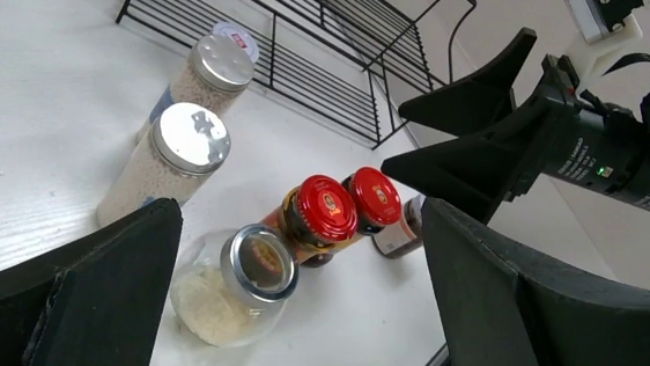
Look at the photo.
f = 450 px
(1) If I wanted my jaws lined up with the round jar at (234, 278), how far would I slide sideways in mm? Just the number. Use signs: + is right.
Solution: -58
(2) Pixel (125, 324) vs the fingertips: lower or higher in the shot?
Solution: lower
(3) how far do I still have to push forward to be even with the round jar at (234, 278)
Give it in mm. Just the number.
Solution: 65
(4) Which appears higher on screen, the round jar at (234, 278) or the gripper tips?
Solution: the gripper tips
